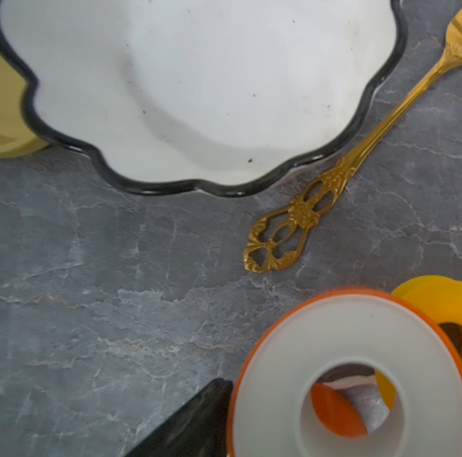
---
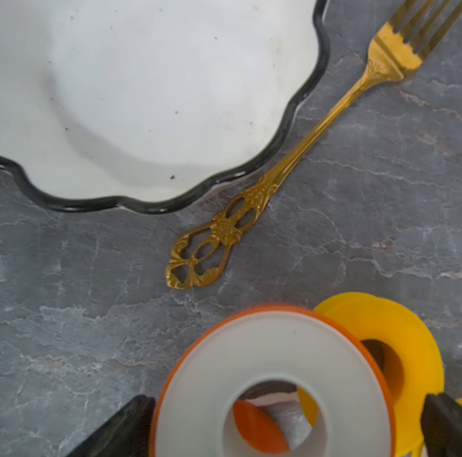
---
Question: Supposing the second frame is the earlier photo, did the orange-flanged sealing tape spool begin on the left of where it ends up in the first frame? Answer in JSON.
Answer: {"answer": "yes"}

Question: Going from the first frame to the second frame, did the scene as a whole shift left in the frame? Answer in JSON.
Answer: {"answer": "yes"}

